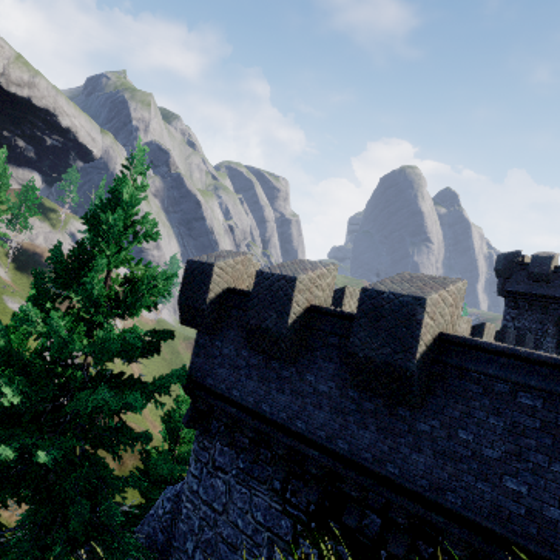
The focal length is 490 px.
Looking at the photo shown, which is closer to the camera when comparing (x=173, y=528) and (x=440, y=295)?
(x=440, y=295)

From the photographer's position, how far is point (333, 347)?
991 centimetres

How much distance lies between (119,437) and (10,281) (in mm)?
65758

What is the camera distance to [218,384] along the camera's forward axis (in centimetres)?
1232

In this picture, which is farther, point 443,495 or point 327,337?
point 327,337

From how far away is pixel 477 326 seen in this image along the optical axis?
2874 centimetres

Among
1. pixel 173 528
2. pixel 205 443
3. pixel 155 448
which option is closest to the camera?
pixel 205 443

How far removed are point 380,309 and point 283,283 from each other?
2.54 metres

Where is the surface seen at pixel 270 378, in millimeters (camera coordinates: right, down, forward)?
(-223, 2183, 11039)

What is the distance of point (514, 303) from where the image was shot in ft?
119

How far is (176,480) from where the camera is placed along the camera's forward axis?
2560cm

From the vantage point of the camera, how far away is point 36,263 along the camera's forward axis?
7643 centimetres

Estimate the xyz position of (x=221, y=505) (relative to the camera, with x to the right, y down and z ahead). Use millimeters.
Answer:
(-1451, 5486, 12213)

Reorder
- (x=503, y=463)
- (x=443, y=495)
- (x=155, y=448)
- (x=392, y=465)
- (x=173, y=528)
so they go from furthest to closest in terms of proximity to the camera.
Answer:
(x=155, y=448) → (x=173, y=528) → (x=392, y=465) → (x=443, y=495) → (x=503, y=463)

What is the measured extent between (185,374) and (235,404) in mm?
1470

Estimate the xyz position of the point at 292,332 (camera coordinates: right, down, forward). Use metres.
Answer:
(0.24, 1.08, 10.33)

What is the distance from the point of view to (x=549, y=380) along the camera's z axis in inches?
278

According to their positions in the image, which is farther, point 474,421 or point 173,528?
point 173,528

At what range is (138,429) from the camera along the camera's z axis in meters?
51.0

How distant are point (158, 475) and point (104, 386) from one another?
15748 mm

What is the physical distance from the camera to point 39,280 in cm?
1198

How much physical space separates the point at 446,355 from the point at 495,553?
2.83 m

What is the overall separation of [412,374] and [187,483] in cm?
815
